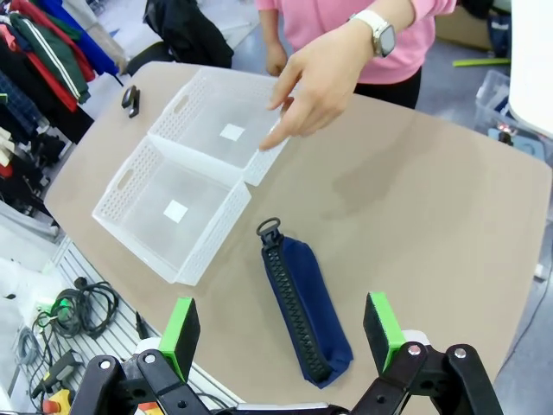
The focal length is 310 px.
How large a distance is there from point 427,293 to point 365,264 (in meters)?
0.106

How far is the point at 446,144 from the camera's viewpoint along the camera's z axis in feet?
1.650

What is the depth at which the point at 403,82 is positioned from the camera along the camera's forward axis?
2.355ft

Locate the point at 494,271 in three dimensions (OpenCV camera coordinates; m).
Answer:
(0.330, 0.088, 0.391)

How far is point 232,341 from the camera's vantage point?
18.55 inches

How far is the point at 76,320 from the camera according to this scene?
723mm

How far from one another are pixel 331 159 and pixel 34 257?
1.986 metres

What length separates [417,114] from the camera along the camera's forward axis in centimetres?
54.7

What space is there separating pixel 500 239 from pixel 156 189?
0.672 m

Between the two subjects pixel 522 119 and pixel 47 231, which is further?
pixel 47 231

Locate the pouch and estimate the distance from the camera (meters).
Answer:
[304, 308], 0.381 meters

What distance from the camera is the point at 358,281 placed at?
1.495 ft

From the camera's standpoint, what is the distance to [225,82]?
2.256ft

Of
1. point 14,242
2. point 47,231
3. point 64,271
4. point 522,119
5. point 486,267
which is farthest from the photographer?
point 47,231

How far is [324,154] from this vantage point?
1.867 ft

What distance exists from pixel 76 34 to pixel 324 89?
1.766 metres

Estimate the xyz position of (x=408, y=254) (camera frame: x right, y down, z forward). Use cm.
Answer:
(20.0, 6.2, 44.9)

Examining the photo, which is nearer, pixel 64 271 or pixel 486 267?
pixel 486 267
